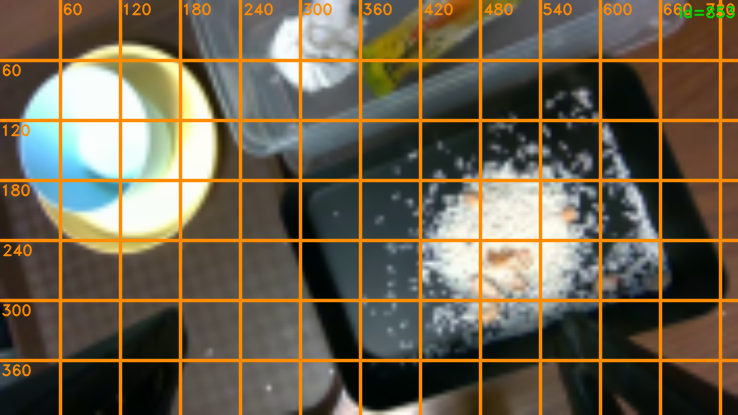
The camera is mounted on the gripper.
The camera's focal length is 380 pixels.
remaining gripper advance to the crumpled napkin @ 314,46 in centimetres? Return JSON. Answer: {"estimate_cm": 23.6}
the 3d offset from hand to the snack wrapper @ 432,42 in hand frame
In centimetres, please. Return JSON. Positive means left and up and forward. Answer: {"left_cm": -5.0, "up_cm": 6.7, "forward_cm": 24.1}
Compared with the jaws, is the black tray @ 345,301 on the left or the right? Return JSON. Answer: {"estimate": "left"}
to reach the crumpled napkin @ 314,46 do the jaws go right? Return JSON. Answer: {"estimate": false}
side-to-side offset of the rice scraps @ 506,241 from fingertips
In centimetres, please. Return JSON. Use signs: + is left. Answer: {"left_cm": -11.1}
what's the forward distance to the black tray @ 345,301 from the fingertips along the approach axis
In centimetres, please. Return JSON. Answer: {"estimate_cm": 18.3}
